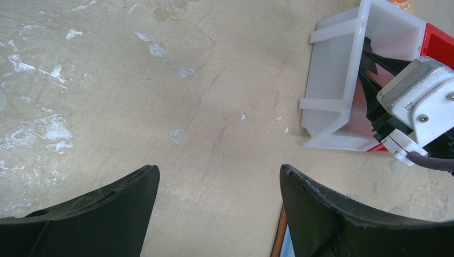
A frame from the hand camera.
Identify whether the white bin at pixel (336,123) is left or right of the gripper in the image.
For the white bin at pixel (336,123), it's right.

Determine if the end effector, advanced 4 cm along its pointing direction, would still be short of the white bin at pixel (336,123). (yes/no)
yes

